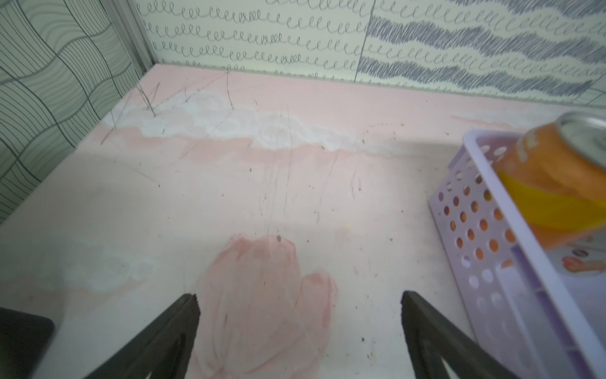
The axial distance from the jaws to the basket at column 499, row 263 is 4.3 centimetres.
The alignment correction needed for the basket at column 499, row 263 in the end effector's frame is 13.6 centimetres right and 2.2 centimetres down.
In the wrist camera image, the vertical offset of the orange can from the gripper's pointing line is 3.8 centimetres up.
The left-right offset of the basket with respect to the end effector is 13.6 centimetres right.
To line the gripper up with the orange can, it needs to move 14.9 centimetres right.
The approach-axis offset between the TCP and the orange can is 5.4 centimetres.
